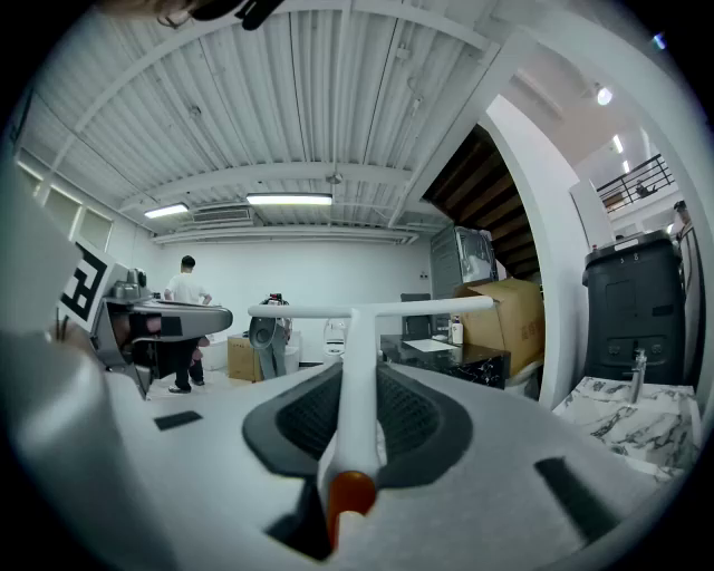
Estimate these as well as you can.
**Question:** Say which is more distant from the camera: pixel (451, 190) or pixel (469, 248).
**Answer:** pixel (451, 190)

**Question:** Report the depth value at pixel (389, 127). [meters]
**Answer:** 1.40

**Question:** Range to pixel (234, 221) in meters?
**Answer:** 2.58

